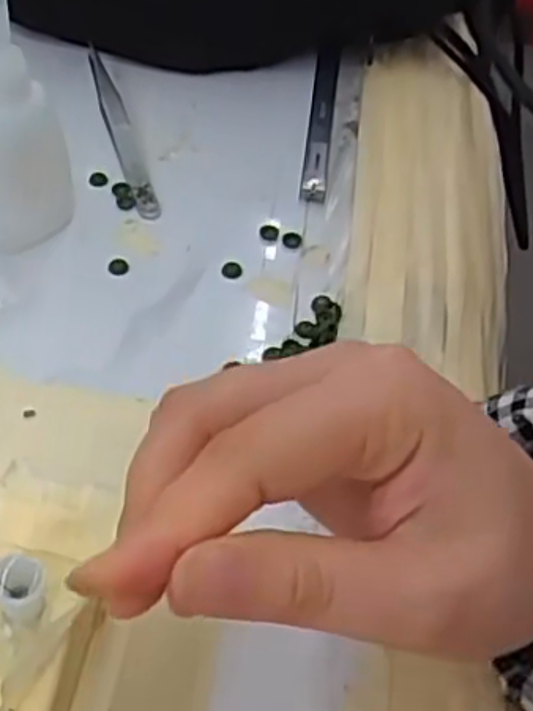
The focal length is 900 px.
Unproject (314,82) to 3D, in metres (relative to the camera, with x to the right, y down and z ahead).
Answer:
(0.022, -0.133, 0.450)

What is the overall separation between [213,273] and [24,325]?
0.083 meters

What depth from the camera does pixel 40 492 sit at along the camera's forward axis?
259 millimetres

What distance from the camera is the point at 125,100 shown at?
0.440 metres

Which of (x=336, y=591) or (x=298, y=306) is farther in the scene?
(x=298, y=306)

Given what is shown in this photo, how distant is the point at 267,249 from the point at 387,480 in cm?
19.4

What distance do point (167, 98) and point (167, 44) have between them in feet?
0.108

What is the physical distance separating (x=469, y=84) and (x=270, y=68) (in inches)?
3.90

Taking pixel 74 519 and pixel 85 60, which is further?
pixel 85 60

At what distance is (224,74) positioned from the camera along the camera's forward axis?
469 millimetres

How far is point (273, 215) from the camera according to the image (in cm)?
40.0

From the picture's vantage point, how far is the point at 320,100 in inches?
17.30

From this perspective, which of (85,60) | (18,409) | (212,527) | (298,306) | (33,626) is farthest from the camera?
(85,60)

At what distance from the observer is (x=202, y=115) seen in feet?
1.453

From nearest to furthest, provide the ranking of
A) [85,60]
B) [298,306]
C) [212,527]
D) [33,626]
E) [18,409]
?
[212,527], [33,626], [18,409], [298,306], [85,60]

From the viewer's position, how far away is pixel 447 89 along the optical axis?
18.47 inches

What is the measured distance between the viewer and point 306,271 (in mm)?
377

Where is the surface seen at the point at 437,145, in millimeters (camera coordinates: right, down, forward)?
(77, -97, 437)

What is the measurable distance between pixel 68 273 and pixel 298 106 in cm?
15.3

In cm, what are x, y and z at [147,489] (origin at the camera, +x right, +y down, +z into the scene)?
(-2.7, 3.0, 19.7)

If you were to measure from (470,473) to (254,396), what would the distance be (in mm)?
50

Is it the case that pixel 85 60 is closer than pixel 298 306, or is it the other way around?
pixel 298 306

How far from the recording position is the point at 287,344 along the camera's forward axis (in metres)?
0.349
